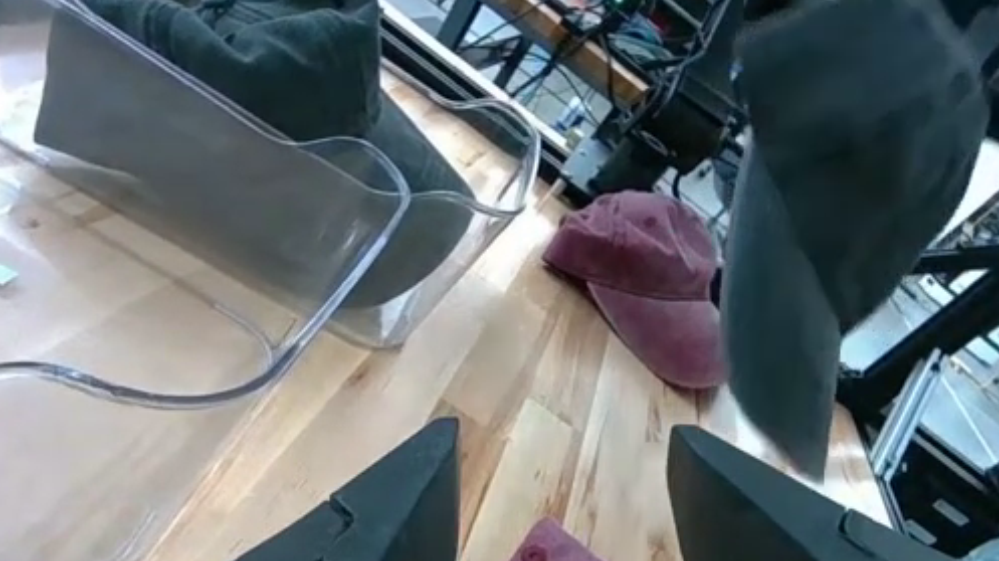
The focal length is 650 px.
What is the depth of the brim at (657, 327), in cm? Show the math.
Real size ≈ 5.7 cm
Opposite edges: (651, 370), (661, 301)
Size in the image = √((661 - 651)² + (370 - 301)²) = 70 px
Depth = focal length × real size / size in the image = 650 × 5.7 / 70 = 52.9 cm
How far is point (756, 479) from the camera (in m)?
0.08
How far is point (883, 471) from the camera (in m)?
0.65
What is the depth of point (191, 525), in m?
0.23
